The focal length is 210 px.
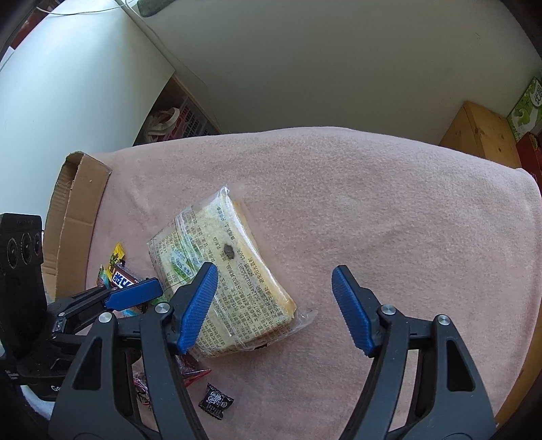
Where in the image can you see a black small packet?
[215,401]

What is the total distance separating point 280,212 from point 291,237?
0.021 metres

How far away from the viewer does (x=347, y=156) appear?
0.474 ft

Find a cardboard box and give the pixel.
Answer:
[72,210]

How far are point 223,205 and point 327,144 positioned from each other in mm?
92

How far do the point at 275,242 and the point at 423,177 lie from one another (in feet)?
0.396

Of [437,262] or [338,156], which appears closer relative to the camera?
[437,262]

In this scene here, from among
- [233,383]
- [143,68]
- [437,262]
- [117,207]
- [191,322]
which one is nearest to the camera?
[191,322]

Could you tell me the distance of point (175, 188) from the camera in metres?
0.194

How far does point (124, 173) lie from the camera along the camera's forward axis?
0.777 ft

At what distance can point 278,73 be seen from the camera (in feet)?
1.559

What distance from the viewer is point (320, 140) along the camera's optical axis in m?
0.156

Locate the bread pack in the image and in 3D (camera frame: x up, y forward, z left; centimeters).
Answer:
[243,287], at (-4.6, 12.8, 1.8)

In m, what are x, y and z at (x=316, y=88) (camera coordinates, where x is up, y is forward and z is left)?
(0.359, 0.499, -0.127)

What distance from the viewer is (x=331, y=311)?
0.405 feet

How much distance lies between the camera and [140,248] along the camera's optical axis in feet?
0.630

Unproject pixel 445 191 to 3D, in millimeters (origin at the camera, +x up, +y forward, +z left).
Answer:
(18, 113, -128)

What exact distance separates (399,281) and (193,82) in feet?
2.455

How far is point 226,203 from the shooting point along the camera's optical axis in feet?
0.479
